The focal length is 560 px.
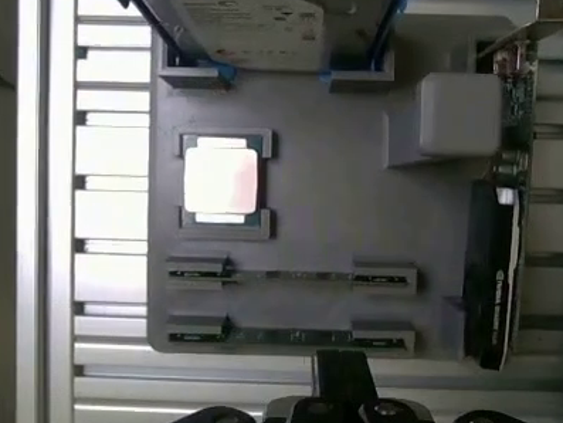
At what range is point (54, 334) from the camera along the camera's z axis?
1.166 ft

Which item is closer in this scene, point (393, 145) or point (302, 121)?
point (393, 145)

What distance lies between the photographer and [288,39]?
264 mm

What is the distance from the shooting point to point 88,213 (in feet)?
1.15

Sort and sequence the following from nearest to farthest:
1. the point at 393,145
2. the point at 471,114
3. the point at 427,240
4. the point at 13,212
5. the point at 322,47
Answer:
the point at 471,114
the point at 322,47
the point at 393,145
the point at 427,240
the point at 13,212

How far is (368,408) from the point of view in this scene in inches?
4.45

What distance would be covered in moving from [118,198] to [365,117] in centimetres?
16.0

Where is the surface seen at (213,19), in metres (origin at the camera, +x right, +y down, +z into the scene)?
(-0.029, -0.083, 0.240)

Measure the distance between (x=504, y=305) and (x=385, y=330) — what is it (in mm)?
81

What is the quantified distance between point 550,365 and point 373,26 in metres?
0.24

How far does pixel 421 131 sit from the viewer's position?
0.20 metres

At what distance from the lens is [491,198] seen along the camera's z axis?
0.873ft

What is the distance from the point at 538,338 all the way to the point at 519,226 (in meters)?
0.12

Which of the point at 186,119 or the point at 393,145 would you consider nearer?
the point at 393,145

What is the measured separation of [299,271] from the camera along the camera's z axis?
336mm

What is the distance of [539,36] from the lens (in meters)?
0.24

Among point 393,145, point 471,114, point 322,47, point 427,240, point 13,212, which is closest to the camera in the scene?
point 471,114

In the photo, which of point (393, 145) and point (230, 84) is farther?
point (230, 84)

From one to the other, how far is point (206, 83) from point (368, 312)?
16.6cm

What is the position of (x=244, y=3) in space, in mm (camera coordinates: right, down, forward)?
(-14, -82, 220)

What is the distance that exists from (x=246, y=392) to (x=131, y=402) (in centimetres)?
7.4

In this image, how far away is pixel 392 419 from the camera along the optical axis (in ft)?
0.35

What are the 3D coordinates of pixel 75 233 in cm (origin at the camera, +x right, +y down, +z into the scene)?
(-12.9, 1.4, 35.3)
